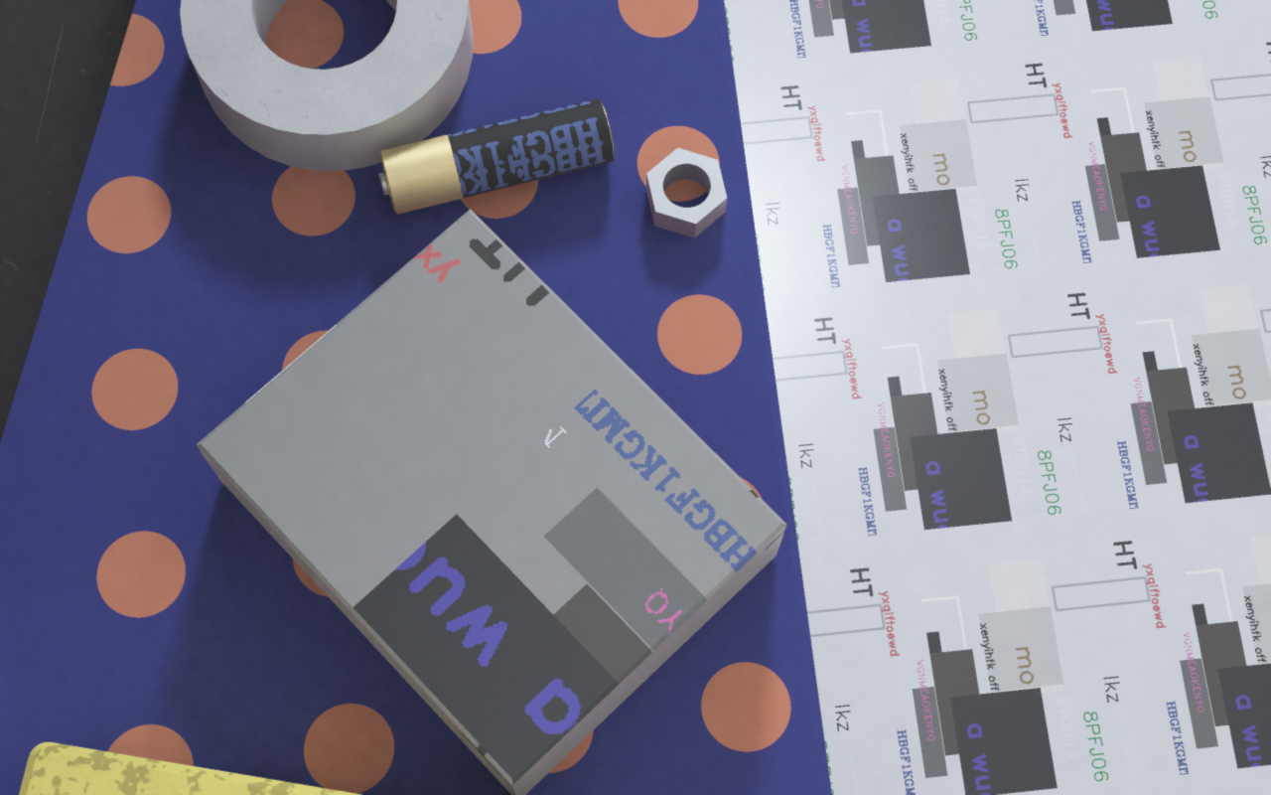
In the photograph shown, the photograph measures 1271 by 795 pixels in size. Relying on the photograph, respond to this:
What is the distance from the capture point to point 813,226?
4.131 feet

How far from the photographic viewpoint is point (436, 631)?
0.389 metres

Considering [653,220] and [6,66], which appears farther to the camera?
[653,220]

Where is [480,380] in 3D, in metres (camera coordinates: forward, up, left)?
(0.405, 0.004, 0.031)

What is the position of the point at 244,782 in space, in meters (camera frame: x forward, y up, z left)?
(0.383, -0.074, 0.075)

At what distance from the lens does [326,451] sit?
0.400 m

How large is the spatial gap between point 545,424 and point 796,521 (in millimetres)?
810

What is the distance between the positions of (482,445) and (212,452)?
5.4 cm

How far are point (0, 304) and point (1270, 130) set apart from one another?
3.393 ft

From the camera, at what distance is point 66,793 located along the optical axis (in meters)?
0.381

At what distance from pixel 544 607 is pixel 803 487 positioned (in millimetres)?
825

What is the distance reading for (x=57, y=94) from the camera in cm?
42.3

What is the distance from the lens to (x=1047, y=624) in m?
1.184

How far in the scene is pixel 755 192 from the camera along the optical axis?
4.152 ft

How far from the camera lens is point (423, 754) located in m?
0.410

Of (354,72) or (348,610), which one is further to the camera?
(354,72)

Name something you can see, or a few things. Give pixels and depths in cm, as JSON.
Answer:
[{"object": "box", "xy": [494, 501], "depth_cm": 39.7}, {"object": "battery", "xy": [496, 156], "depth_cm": 43.6}]

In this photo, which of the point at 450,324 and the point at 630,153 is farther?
the point at 630,153
